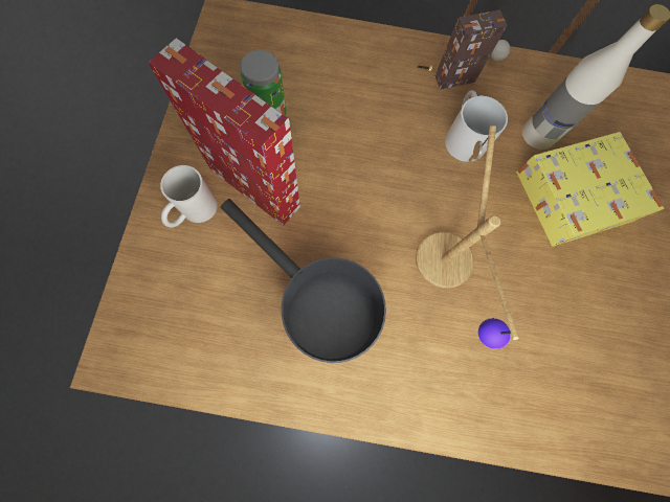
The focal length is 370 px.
- Where along the depth axis is the pot at x=324, y=300, counting from the camera?
(1) 69.5 cm (2) 263.9 cm (3) 135.4 cm
- (1)
- Where along the depth axis is the ball at x=493, y=333, counting from the camera?
(1) 28.6 cm (2) 79.2 cm (3) 47.6 cm (4) 131.8 cm
- (3)
- Where along the depth axis is the point at x=544, y=185, counting from the camera?
(1) 292.8 cm (2) 71.8 cm (3) 591.2 cm (4) 145.0 cm
- (2)
- Where along the depth axis is the box at x=469, y=48, counting from the camera?
(1) 36.9 cm (2) 52.1 cm (3) 73.4 cm
- (3)
- Where along the depth axis is the jar at x=264, y=78, counting from the camera?
(1) 99.0 cm (2) 29.5 cm (3) 44.2 cm (4) 66.1 cm
- (4)
- Where along the depth axis is the point at x=276, y=140, counting from the camera?
(1) 96.9 cm (2) 48.0 cm
- (2)
